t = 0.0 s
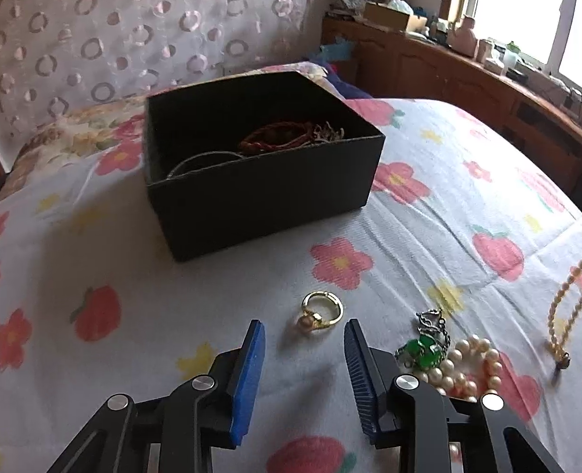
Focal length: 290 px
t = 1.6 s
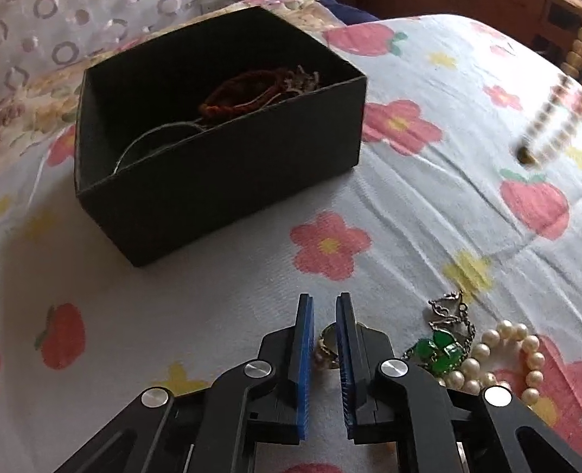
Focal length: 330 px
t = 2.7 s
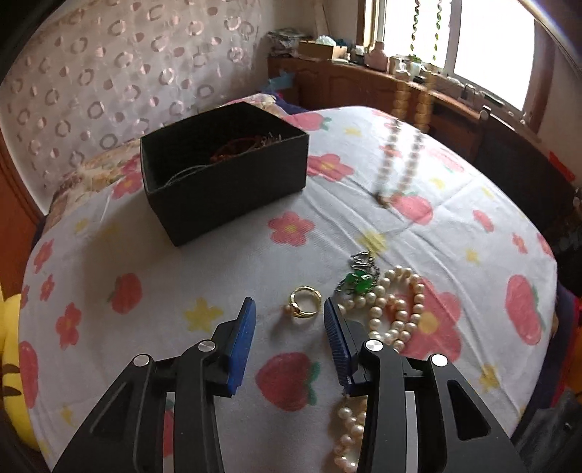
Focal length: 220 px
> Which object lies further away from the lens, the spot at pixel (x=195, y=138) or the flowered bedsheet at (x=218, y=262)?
The spot at pixel (x=195, y=138).
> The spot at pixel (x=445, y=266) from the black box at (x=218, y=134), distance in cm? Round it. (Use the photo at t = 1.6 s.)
11 centimeters.
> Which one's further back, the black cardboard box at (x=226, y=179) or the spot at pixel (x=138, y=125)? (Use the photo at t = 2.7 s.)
The spot at pixel (x=138, y=125).
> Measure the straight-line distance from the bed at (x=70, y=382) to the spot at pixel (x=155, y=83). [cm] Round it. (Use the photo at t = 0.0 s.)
199 centimeters.
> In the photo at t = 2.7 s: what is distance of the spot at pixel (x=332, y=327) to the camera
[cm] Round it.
10 centimeters.
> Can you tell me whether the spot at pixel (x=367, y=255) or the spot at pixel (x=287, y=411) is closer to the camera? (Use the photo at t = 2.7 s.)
The spot at pixel (x=287, y=411).
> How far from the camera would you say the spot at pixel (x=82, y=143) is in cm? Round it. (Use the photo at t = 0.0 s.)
76 centimeters.
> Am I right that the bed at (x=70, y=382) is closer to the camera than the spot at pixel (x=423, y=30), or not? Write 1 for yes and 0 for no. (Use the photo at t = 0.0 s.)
1
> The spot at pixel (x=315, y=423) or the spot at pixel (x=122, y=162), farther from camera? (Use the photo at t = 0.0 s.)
The spot at pixel (x=122, y=162).
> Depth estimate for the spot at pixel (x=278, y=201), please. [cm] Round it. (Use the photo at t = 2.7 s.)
19 centimeters.
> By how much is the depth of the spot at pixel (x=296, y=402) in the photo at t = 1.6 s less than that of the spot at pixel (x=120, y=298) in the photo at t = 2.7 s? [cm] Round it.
6 centimeters.
